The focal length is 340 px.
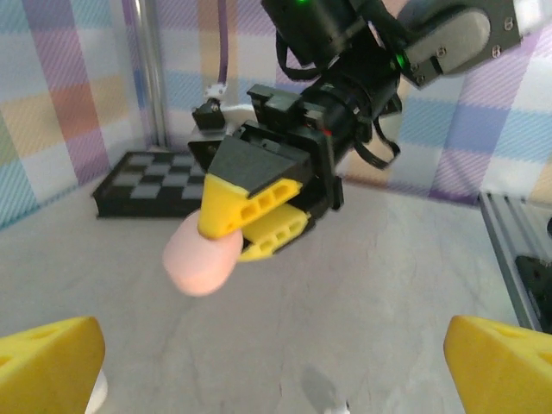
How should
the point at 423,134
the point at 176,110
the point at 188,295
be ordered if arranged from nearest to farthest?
1. the point at 188,295
2. the point at 423,134
3. the point at 176,110

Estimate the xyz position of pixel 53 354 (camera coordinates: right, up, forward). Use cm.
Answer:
(-4.9, -3.3, 7.6)

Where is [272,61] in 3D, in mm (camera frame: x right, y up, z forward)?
(2, 300, 692)

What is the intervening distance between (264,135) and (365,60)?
10.4cm

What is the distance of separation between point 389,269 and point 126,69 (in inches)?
26.11

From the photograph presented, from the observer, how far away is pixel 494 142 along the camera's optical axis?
2.050 feet

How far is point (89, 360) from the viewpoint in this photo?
9.1cm

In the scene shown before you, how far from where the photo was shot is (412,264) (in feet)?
1.553

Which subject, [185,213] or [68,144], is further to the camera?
[68,144]

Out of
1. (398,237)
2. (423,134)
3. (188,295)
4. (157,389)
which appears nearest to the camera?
(157,389)

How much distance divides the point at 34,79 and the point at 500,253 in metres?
0.775

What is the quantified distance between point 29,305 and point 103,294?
7.8 centimetres

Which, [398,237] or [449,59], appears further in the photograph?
[398,237]

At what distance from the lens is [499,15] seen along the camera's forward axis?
0.214 m

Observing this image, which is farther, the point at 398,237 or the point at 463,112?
the point at 463,112

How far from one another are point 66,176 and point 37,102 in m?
0.138

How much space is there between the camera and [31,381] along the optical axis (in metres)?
0.069

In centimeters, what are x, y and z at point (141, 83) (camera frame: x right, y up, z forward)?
(-29.9, 28.7, 77.4)

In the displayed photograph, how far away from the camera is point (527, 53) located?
21.58 inches

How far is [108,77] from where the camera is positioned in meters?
0.678

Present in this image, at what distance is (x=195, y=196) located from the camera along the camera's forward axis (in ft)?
1.736

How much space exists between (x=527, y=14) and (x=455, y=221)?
1.355 ft

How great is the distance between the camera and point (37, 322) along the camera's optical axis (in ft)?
1.199
